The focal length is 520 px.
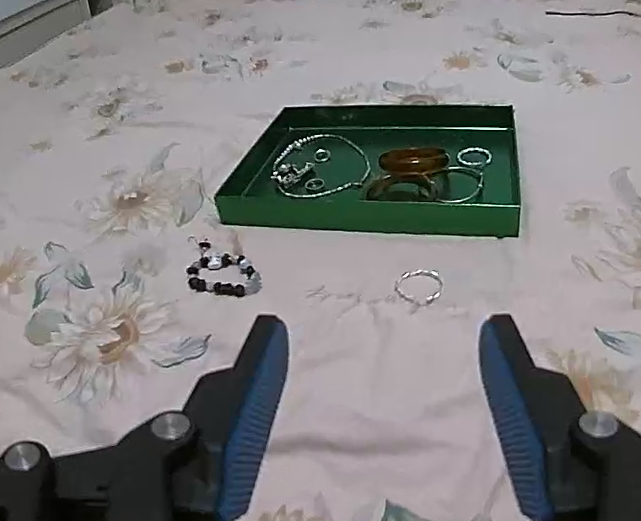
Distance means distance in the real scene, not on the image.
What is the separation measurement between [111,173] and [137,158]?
43mm

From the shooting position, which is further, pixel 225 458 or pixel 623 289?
pixel 623 289

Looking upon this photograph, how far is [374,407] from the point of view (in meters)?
0.34

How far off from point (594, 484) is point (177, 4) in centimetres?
175.7

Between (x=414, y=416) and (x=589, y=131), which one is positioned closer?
(x=414, y=416)

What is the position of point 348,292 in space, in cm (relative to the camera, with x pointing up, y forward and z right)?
(-2.7, 42.9, 2.3)

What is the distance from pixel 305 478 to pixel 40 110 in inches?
37.40

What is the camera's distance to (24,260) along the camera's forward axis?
524 mm

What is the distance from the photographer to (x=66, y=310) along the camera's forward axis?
17.94 inches

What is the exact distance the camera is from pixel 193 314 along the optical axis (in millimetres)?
436

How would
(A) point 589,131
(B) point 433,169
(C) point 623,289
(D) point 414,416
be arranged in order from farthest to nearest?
(A) point 589,131, (B) point 433,169, (C) point 623,289, (D) point 414,416

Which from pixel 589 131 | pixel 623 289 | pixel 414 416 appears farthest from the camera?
pixel 589 131

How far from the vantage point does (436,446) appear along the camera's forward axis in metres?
0.31

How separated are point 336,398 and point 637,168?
406 millimetres

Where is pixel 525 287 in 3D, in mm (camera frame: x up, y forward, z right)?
(-25, 397, 165)

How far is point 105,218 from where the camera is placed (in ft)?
1.87

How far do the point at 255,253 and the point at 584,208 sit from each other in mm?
319

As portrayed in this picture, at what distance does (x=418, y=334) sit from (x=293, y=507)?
16.0 centimetres

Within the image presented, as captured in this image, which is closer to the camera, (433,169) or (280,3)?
(433,169)

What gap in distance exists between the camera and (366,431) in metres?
0.33

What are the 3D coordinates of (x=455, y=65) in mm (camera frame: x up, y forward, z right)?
(320, 789, 220)

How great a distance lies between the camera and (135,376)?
0.39 m

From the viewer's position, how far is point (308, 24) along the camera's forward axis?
3.612 feet
